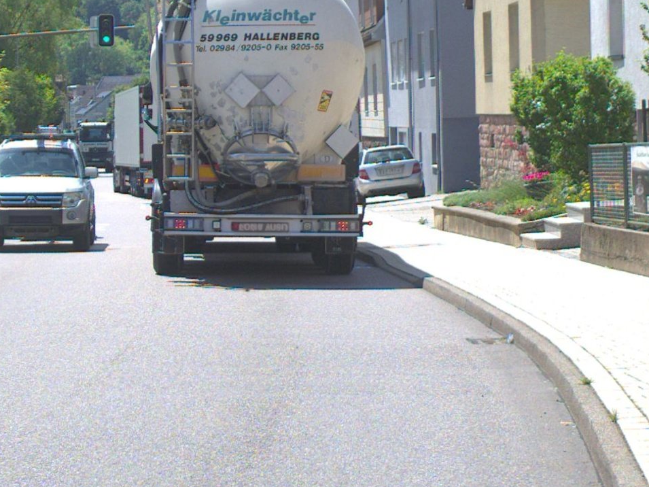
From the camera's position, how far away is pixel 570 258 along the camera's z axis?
27.7 meters

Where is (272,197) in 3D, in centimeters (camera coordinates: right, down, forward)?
(-60, -52, 2695)

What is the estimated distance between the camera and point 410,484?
10.8 m

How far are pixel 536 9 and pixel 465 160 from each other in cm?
1271

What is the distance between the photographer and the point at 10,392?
1443 centimetres

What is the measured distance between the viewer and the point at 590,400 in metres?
13.8

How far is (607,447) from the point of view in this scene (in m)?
12.0

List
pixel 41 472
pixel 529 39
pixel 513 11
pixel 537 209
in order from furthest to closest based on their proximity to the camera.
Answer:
1. pixel 513 11
2. pixel 529 39
3. pixel 537 209
4. pixel 41 472

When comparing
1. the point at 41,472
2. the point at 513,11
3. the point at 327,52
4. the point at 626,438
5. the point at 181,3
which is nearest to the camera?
the point at 41,472

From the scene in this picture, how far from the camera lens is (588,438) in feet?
41.0

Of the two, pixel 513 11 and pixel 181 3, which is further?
pixel 513 11

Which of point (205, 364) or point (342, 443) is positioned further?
point (205, 364)

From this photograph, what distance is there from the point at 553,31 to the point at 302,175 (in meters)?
19.0

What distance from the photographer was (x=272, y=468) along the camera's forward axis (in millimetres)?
11219

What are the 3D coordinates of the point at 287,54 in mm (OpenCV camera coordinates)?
(-414, -2123, 26276)

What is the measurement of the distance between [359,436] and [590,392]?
77.7 inches

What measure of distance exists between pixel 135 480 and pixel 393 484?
3.98 feet

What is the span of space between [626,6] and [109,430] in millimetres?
26596

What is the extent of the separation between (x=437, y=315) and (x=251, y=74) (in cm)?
594

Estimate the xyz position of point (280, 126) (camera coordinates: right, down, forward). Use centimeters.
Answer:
(-50, -131, 2636)

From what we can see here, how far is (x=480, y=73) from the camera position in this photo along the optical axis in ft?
197

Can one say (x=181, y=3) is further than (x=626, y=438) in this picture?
Yes

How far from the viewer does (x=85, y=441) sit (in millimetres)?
12071
